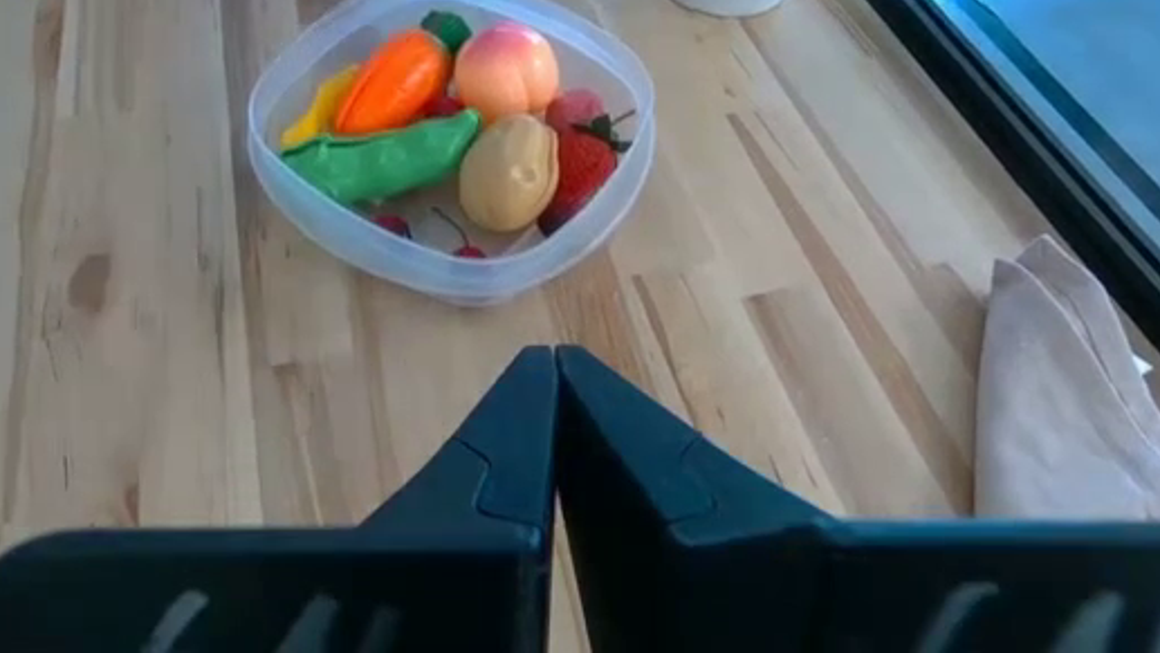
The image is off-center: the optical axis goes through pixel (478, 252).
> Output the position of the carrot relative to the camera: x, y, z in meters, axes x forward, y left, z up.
(0.354, 0.042, 0.084)
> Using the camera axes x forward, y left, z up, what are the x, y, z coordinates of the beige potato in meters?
(0.336, -0.011, 0.042)
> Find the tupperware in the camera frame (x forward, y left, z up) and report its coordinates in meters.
(0.390, -0.061, 0.101)
